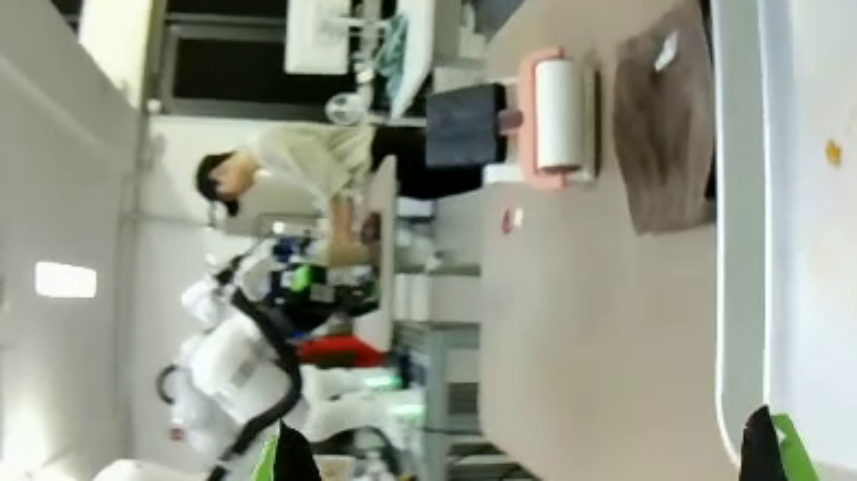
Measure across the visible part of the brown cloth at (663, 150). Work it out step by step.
Physical span ≈ 16.7 cm
Opposite edges: (663, 16), (663, 232)
Span in pixels = 232 - 16 = 216 px
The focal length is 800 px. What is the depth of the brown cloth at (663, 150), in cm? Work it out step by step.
Distance from the camera = focal length · physical span / span in pixels = 800 · 16.7 / 216 = 61.9 cm
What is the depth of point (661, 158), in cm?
59.0
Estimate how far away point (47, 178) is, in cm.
386.7
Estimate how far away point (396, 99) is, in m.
2.29
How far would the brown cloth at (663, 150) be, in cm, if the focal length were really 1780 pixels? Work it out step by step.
Distance from the camera = focal length · physical span / span in pixels = 1780 · 16.7 / 216 = 137.6 cm
